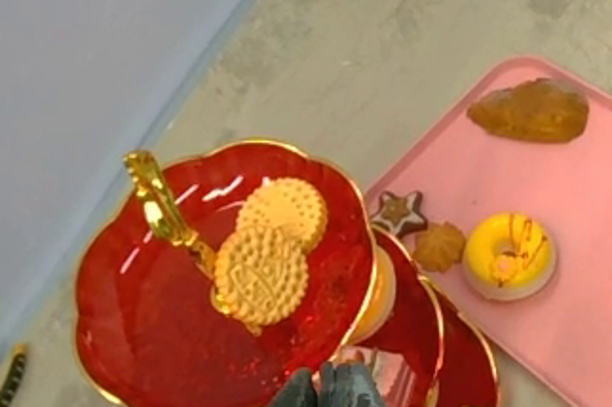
### How broad is the yellow-iced doughnut near (x=510, y=257)?
Close to 6.7 centimetres.

### Range to the yellow-iced doughnut near (x=510, y=257)?
About 60.2 centimetres.

